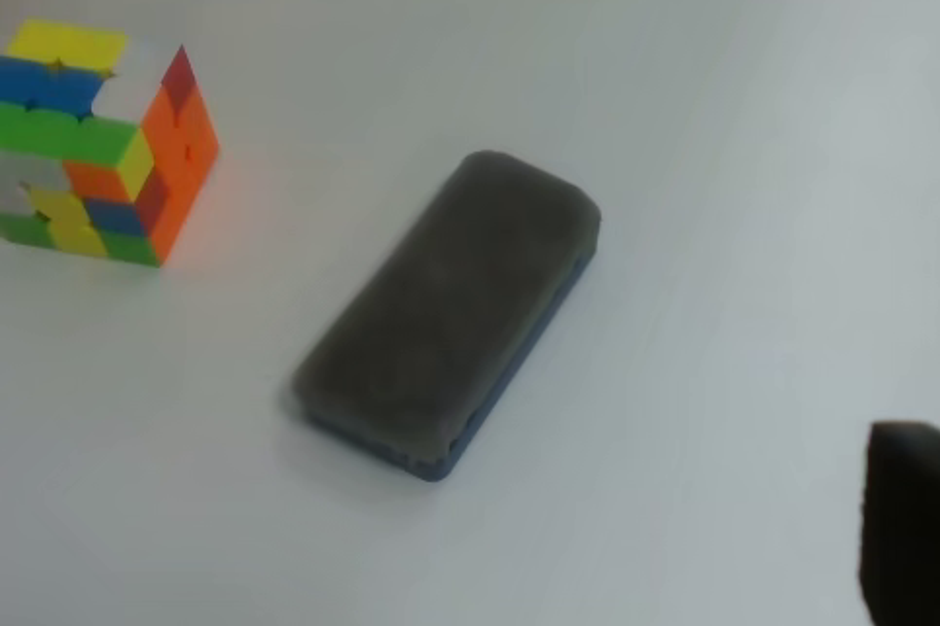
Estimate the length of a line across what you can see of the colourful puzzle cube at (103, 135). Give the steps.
Real size ≈ 6.8 cm
Edge pixels: (83, 253), (122, 33)
Apparent size = sqrt((122 - 83)^2 + (253 - 33)^2) = 223 px
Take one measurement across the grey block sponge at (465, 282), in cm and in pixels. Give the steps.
Real size ≈ 10.6 cm
Edge pixels: (356, 446), (541, 169)
Apparent size = sqrt((541 - 356)^2 + (446 - 169)^2) = 333 px
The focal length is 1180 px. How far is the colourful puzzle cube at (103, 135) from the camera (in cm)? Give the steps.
Distance = focal length * real size / apparent size = 1180 * 6.8 / 223 = 36.0 cm
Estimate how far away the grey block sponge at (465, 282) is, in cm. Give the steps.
Distance = focal length * real size / apparent size = 1180 * 10.6 / 333 = 37.6 cm
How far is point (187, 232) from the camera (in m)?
0.378
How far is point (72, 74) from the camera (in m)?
0.347
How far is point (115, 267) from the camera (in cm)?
36.7
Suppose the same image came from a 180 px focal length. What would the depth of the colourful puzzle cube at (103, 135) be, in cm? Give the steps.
Distance = focal length * real size / apparent size = 180 * 6.8 / 223 = 5.5 cm
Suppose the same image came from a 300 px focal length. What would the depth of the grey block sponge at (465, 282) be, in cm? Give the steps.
Distance = focal length * real size / apparent size = 300 * 10.6 / 333 = 9.5 cm
